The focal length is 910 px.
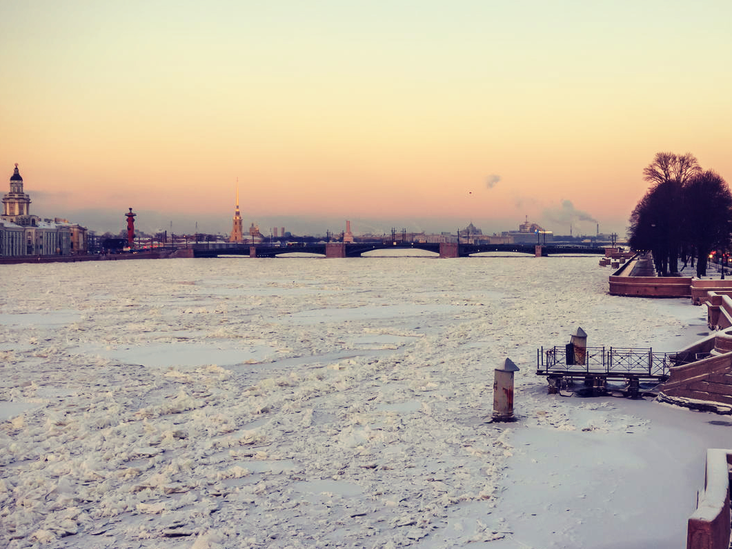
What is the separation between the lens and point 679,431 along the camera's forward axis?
70.1 ft

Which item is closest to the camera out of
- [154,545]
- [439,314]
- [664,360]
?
[154,545]

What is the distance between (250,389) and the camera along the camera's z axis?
30.3 meters

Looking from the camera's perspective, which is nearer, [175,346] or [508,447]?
[508,447]

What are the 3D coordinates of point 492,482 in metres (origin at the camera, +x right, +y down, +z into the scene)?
(2.45, 4.04, 17.22)

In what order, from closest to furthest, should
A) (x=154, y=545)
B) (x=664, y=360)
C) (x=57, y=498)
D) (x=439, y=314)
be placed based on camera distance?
(x=154, y=545)
(x=57, y=498)
(x=664, y=360)
(x=439, y=314)

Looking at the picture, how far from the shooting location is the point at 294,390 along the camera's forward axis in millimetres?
29894

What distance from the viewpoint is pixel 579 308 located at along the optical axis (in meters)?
69.1

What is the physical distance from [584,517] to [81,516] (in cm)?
849

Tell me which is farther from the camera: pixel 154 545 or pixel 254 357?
pixel 254 357

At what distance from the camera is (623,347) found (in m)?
37.9

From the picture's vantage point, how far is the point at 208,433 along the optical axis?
22.8 m

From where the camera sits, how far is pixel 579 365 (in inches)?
1165

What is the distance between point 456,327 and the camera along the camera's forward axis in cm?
5406

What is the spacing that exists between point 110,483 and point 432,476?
6.24m

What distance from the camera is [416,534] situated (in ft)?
46.4

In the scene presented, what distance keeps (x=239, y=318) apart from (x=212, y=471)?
145 ft

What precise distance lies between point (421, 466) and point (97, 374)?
757 inches

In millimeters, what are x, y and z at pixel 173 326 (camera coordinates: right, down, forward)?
(-11367, 3234, 56491)

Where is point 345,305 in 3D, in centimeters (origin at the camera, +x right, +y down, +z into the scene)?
(-157, 265, 7515)

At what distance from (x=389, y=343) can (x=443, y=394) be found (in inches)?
656

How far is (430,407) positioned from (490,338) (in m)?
21.1
